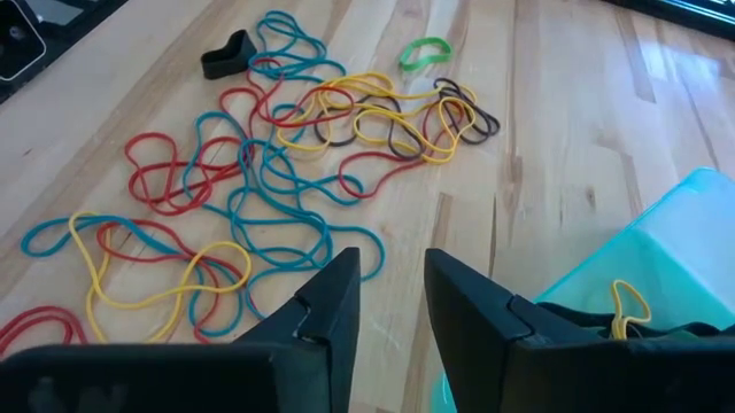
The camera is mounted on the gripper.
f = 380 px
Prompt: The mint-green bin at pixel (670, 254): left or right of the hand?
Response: Should be right.

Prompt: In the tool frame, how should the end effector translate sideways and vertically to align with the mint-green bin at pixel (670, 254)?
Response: You'd move 0.229m right and 0.084m down.

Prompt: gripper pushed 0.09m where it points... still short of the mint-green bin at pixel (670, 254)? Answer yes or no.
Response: yes

